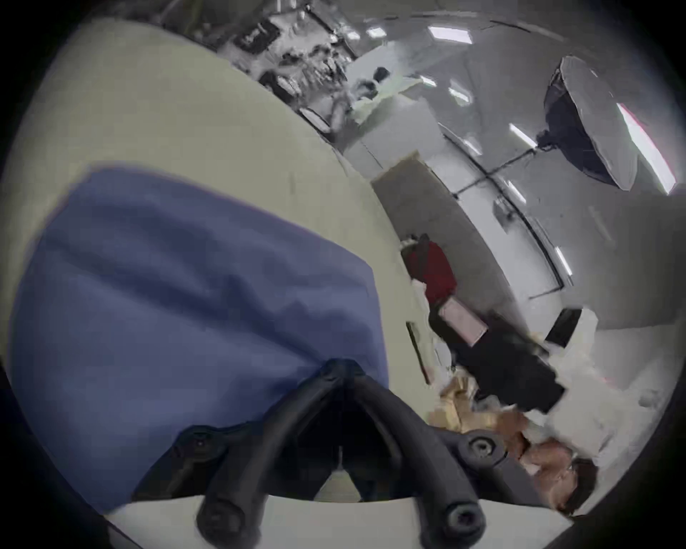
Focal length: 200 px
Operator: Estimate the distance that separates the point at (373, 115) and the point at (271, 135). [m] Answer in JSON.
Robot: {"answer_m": 3.30}
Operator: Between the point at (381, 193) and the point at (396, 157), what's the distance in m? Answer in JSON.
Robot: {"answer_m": 2.36}
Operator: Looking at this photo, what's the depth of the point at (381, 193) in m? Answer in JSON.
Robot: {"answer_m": 1.10}
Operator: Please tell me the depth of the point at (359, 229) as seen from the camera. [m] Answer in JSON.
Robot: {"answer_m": 0.51}
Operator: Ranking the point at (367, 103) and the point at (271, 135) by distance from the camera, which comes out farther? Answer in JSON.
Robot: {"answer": "point at (367, 103)"}
